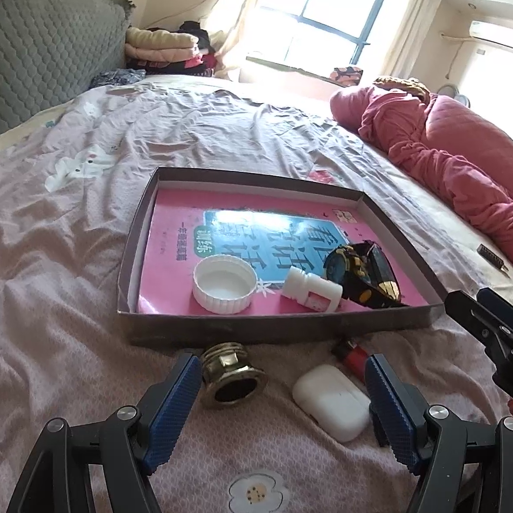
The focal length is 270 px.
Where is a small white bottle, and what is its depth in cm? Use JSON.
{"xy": [310, 290], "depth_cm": 21.3}
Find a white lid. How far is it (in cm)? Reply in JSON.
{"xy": [224, 280], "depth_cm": 21.0}
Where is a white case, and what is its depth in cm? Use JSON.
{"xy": [325, 394], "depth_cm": 17.4}
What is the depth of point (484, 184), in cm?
61.6
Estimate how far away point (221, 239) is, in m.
0.265
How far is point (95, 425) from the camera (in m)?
0.064
